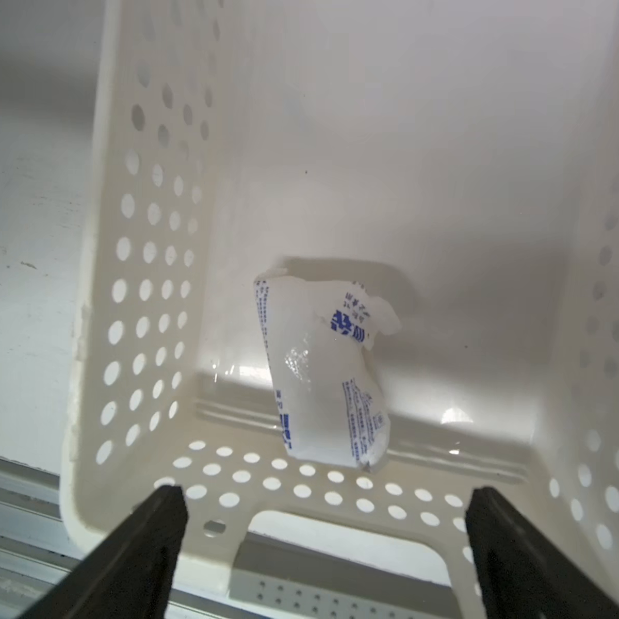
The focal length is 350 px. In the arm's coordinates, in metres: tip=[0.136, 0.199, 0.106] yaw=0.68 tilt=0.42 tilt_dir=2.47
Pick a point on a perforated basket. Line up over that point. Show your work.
Perforated basket: pixel (417, 149)
Where the gripper would land: (335, 417)
Gap right in the image ≈ 0.039 m
Gap up in the image ≈ 0.123 m
Image right, in the arm's axes = (cos(yaw), sin(yaw)) = (cos(0.68), sin(0.68)) = (0.778, 0.629)
Image up, in the arm's axes = (-sin(yaw), cos(yaw)) = (-0.629, 0.778)
Move = gap right · image right + gap up · image up = 0.039 · (0.778, 0.629) + 0.123 · (-0.629, 0.778) = (-0.047, 0.120) m
Target = tip + move = (0.136, 0.199) + (-0.047, 0.120) = (0.089, 0.319) m
Length of the move = √((-0.047)² + 0.120²) = 0.129 m
Already lined up (within 0.02 m)? 0.129 ≥ 0.02, so no
